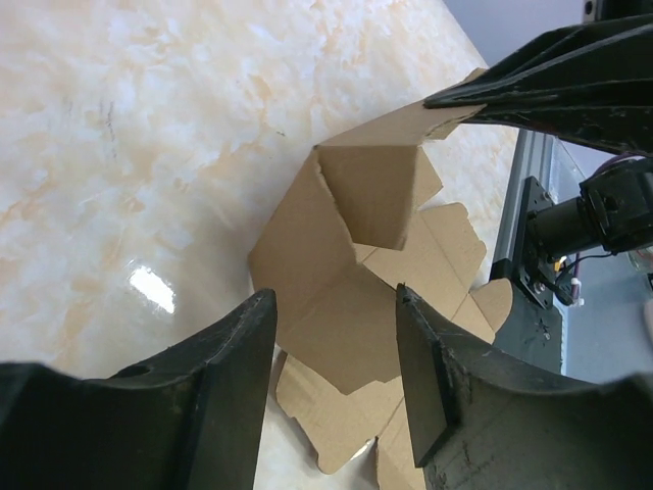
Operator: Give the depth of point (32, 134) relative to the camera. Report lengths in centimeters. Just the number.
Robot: 18.2
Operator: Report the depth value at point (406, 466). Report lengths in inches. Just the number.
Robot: 10.2
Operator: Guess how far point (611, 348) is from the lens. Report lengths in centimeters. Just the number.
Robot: 56.0
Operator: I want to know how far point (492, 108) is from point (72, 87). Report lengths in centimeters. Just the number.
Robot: 21.1
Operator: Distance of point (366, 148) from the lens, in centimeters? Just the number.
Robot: 15.5
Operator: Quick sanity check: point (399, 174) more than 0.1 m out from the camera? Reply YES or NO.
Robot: YES.
